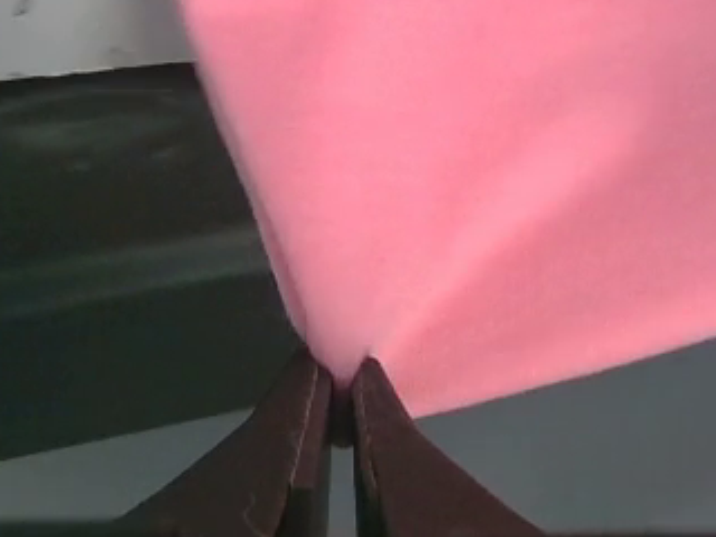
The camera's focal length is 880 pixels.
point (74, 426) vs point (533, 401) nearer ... point (74, 426)
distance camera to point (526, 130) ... 181 millimeters
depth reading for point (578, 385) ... 347 millimeters
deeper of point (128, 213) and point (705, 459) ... point (705, 459)
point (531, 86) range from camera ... 181 millimeters
